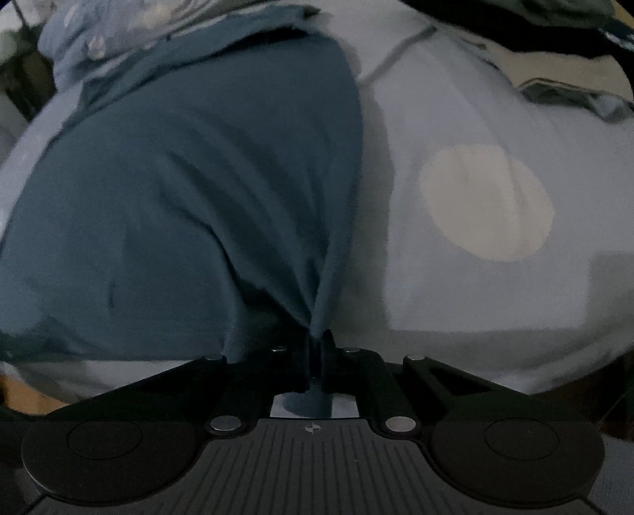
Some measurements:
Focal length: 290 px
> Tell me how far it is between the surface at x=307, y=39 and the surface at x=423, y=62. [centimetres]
13.1 cm
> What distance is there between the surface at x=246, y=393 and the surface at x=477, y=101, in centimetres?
28.9 cm
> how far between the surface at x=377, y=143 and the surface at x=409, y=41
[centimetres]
21.9 cm
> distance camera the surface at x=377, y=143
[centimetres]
19.3 cm
